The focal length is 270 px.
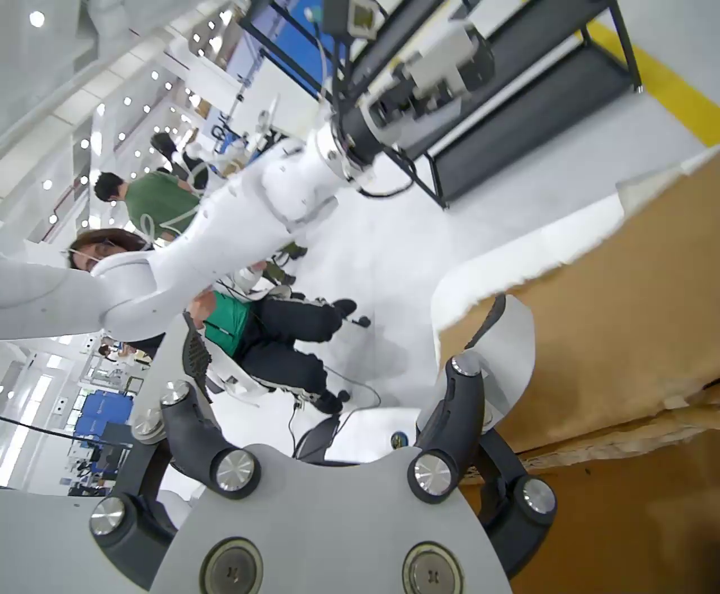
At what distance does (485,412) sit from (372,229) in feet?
5.518

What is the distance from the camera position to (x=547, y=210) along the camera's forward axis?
0.927 meters

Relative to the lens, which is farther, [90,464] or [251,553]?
[90,464]

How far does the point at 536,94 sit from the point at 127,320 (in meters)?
1.559

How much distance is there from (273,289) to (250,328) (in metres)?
0.179

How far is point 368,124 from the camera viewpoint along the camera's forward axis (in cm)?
25.1

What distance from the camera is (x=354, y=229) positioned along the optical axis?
1.863m

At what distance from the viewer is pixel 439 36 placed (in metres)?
0.169

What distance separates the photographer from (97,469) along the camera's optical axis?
9.069ft

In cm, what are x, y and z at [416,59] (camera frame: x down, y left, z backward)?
(-16.5, -5.1, -18.5)

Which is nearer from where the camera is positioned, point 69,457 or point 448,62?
point 448,62

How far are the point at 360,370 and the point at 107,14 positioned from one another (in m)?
5.472

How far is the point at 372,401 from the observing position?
1149 mm

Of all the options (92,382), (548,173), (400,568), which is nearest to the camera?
(400,568)

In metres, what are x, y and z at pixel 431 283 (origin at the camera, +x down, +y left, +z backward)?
(-0.023, -0.377, -1.200)

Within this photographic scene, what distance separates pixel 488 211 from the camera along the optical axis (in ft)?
3.676

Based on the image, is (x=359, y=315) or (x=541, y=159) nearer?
(x=541, y=159)

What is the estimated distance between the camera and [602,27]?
0.928 metres

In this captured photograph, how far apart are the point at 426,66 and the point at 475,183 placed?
1165 mm

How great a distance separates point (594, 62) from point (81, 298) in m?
1.639

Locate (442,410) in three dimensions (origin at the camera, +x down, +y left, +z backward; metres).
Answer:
(0.034, -0.026, -0.073)

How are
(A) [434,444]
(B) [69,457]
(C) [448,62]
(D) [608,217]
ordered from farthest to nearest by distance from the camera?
(B) [69,457] → (D) [608,217] → (C) [448,62] → (A) [434,444]

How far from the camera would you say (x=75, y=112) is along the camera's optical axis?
350.6 centimetres
